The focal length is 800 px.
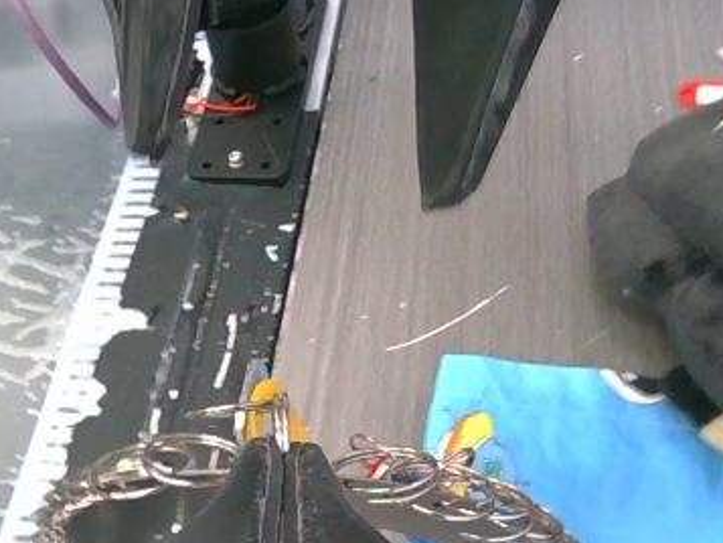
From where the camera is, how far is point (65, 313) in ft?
1.575

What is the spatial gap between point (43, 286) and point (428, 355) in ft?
0.810

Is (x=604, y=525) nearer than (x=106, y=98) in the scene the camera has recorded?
Yes

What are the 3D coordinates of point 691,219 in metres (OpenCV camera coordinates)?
(0.145, -0.022, 0.368)

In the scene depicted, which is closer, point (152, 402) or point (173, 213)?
point (152, 402)

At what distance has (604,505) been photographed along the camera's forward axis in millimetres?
383

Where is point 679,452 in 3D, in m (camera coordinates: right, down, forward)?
(0.156, 0.090, 0.397)

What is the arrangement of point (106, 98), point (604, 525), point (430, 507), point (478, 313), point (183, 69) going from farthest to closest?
point (106, 98) → point (478, 313) → point (604, 525) → point (430, 507) → point (183, 69)

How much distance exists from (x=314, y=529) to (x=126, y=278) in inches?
16.57

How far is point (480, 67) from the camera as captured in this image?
0.513ft

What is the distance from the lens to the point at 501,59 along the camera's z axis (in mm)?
151

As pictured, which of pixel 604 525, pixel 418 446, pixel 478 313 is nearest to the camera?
pixel 604 525

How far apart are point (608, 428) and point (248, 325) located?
20.6 cm

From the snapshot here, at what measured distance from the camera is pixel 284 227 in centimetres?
50.8

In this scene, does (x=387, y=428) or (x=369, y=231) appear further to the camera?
(x=369, y=231)

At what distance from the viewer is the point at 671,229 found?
1.256ft

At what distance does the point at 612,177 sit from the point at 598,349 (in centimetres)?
12.5

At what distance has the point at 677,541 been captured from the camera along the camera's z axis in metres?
0.371

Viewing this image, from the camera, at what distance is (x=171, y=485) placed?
0.155 m

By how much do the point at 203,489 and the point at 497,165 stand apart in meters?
0.406

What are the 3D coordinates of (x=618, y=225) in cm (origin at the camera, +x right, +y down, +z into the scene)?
(13.0, -2.2, 42.0)

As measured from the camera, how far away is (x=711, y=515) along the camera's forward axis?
1.238 ft

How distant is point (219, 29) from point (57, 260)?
0.181 meters
